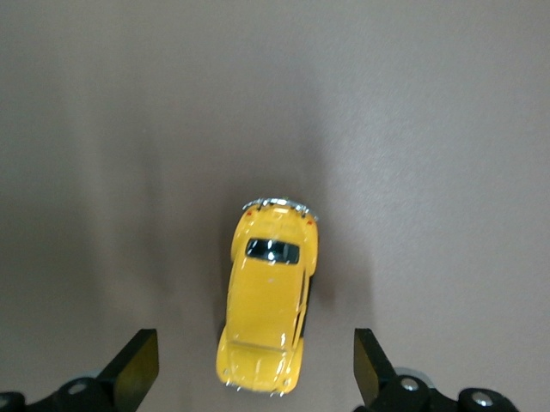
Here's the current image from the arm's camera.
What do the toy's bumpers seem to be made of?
Shiny metal or chrome-look plastic
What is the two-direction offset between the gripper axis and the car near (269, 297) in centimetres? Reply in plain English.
Lining the jaws up with the car near (269, 297) requires a translation of 0.7 centimeters to the right and 2.3 centimeters up.
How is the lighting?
Dim, with soft shadows
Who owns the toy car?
Can't tell from the photo
